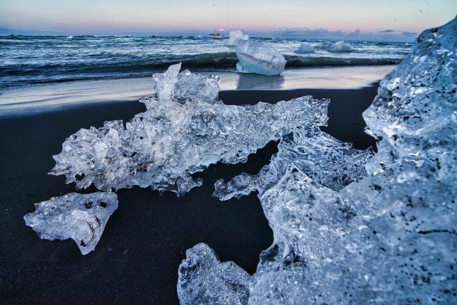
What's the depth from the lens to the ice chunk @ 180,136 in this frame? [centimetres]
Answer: Maybe 109.4 centimetres.
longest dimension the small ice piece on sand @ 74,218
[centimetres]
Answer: Looks like 25.4 centimetres.
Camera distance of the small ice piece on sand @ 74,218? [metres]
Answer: Depth: 0.783 metres.
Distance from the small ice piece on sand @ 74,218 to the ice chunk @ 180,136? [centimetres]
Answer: That's roughly 45.3 centimetres.
